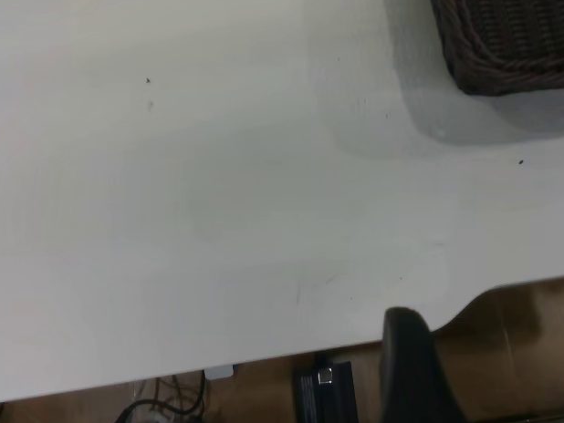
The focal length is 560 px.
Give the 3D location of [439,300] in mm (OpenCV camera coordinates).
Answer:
(114, 65, 405)

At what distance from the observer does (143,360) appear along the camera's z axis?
403mm

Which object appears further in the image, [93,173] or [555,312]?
[555,312]

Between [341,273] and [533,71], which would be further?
[341,273]

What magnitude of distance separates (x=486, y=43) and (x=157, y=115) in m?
0.265

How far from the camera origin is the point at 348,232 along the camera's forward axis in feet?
1.379

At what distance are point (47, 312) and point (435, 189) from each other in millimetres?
304

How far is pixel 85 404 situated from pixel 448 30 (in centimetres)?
109.0

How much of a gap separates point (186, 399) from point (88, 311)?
792 millimetres

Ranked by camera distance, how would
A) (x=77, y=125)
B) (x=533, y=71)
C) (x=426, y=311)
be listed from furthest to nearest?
1. (x=77, y=125)
2. (x=426, y=311)
3. (x=533, y=71)

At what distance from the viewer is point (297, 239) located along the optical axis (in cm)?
42.1

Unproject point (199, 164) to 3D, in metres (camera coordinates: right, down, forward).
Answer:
(-0.065, -0.037, 0.439)

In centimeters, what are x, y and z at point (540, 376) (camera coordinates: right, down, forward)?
(52.3, 33.4, 113.1)

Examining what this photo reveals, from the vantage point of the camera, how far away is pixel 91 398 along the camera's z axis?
1.171 metres

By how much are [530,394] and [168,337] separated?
3.160 feet

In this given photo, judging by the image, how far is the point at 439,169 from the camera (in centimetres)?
43.0

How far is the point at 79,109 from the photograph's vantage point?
45.5 cm

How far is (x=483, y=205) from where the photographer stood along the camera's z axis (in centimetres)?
42.2

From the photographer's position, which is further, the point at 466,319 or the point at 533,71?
the point at 466,319

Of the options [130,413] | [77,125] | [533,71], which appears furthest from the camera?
[130,413]

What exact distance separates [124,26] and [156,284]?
8.61 inches

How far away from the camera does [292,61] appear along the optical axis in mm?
458

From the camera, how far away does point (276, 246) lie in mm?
420
